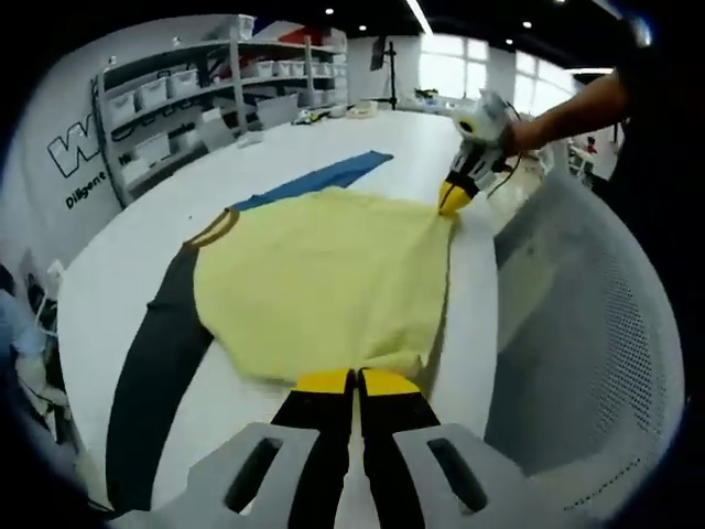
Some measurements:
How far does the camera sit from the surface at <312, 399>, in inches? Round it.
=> Depth: 3 inches.
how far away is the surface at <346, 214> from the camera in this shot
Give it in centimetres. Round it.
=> Depth: 38 centimetres.
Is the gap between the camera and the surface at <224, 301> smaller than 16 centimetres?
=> no
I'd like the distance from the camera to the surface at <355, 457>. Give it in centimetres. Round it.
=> It's 14 centimetres away.
